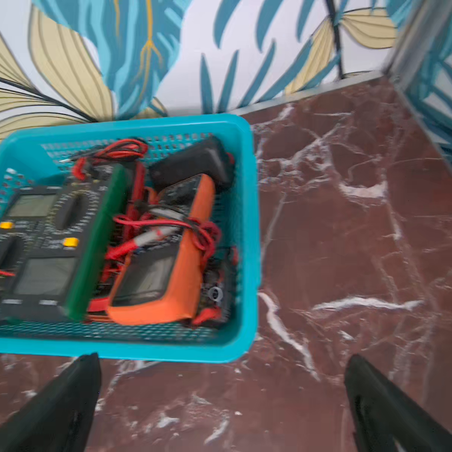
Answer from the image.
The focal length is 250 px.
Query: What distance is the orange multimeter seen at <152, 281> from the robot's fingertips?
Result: about 14 cm
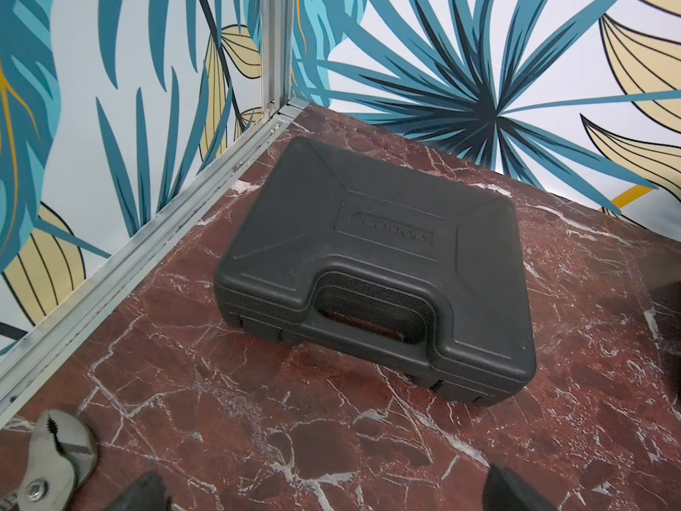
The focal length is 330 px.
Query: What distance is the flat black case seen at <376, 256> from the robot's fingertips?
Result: about 18 cm
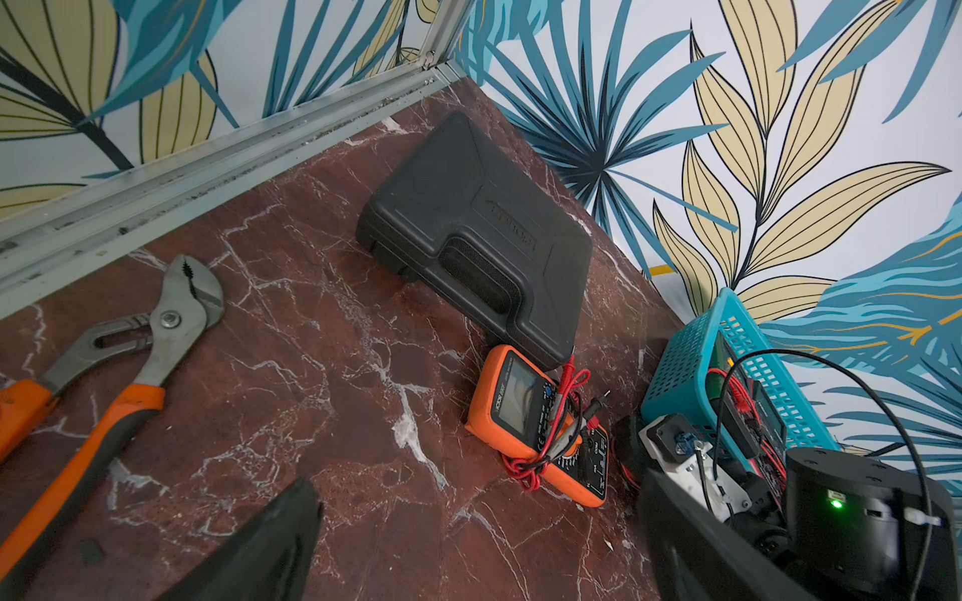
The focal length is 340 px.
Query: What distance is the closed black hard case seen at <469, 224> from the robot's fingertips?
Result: about 25 cm
